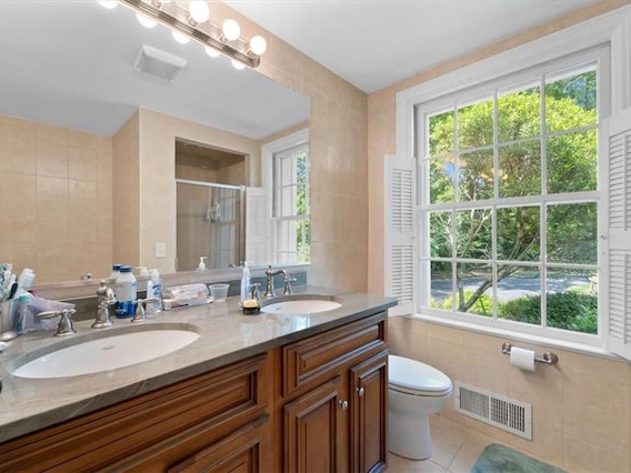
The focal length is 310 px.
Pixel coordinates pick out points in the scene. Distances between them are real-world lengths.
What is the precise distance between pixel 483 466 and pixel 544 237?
128 centimetres

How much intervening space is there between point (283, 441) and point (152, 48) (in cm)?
162

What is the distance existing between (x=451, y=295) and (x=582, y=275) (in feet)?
2.29

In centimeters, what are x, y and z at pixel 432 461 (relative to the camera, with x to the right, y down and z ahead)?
(63, 121, 167)

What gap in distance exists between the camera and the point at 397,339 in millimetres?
2291

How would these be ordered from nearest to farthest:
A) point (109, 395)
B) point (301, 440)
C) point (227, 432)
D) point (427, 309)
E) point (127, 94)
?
point (109, 395)
point (227, 432)
point (301, 440)
point (127, 94)
point (427, 309)

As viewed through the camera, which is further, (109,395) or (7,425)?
(109,395)

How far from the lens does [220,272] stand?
1.54 m

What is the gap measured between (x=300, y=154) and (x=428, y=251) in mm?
1167

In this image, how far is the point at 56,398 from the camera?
22.5 inches

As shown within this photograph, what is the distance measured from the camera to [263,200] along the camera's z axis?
175 cm

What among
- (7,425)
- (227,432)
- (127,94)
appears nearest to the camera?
(7,425)

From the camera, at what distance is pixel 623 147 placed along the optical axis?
57.7 inches

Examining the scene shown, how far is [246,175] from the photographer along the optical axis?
1666mm

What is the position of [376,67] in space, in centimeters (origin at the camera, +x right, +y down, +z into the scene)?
(41, -116, 211)

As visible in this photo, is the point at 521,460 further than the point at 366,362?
Yes

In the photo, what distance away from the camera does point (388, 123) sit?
93.1 inches

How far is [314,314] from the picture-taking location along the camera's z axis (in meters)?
1.23

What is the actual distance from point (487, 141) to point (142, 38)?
78.1 inches

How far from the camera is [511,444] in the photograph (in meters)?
1.77

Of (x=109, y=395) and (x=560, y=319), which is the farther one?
(x=560, y=319)

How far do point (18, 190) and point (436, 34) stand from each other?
84.1 inches

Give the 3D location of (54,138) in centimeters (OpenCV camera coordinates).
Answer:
(-91, -34, 105)
